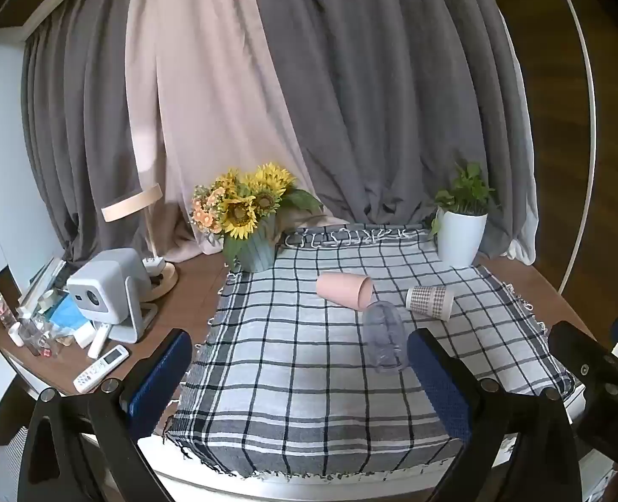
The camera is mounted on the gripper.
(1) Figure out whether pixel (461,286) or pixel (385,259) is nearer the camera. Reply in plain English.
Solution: The nearer one is pixel (461,286).
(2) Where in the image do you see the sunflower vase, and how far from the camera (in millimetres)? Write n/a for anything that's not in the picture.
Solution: (252,223), 543 millimeters
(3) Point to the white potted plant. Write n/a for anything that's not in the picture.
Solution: (462,227)
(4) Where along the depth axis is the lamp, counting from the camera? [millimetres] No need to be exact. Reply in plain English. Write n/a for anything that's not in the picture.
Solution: Its depth is about 723 millimeters.
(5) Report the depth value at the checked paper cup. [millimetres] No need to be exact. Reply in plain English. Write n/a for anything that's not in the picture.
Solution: Looks like 461 millimeters.
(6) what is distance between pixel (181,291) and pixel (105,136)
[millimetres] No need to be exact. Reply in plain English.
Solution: Approximately 585 millimeters.
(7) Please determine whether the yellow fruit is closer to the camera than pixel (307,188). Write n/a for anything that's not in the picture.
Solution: n/a
